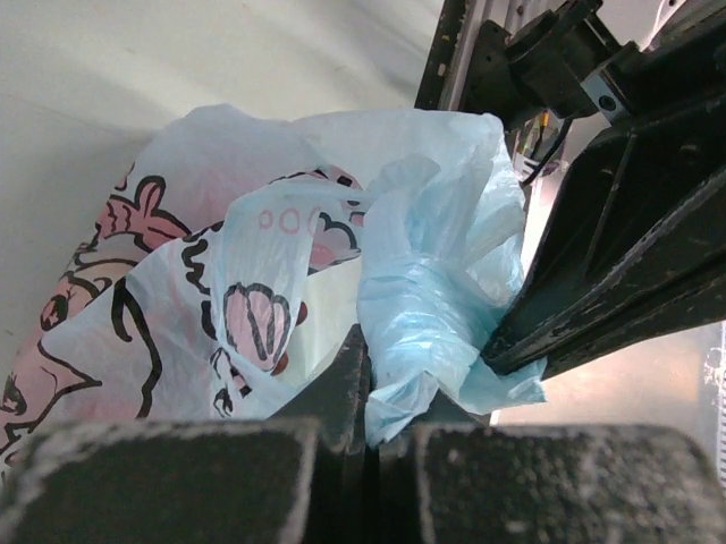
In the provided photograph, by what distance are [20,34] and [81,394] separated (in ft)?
0.886

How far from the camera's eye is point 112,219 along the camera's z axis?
320mm

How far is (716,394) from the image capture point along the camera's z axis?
1.930 ft

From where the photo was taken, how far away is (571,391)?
0.490m

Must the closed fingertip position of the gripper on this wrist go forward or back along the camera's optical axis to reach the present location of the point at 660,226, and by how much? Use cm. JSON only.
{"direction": "back", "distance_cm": 3.7}

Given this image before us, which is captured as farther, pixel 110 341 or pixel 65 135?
pixel 65 135

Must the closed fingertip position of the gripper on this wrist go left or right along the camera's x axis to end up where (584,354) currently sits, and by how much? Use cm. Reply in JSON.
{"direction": "right", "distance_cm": 5.6}

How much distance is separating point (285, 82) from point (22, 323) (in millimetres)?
268

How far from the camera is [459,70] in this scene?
497mm

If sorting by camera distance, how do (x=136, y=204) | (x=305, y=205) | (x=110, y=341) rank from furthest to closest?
(x=136, y=204), (x=110, y=341), (x=305, y=205)

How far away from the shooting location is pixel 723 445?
22.68 inches

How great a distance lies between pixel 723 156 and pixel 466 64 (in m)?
0.421

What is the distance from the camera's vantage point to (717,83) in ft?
0.395

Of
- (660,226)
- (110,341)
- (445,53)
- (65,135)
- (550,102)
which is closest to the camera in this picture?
(660,226)

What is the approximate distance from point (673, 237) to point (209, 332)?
0.160 meters

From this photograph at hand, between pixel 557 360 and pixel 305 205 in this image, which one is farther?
pixel 305 205

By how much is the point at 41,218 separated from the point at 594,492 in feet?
1.243

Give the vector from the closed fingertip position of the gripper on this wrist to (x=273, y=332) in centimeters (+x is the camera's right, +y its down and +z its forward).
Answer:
(-3.8, 0.4, 3.7)

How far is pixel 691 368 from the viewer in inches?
22.70

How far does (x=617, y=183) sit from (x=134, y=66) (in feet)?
1.186

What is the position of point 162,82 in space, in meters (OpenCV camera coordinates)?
(-0.153, -0.145, 0.377)

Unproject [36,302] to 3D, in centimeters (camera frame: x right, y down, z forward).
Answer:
(-21.0, 1.9, 32.0)

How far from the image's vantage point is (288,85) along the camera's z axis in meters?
0.422

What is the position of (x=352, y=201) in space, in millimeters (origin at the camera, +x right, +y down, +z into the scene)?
(-4, -25, 175)

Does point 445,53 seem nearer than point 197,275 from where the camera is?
No

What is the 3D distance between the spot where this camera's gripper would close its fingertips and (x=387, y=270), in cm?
2.4

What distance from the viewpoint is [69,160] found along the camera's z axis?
1.122 ft
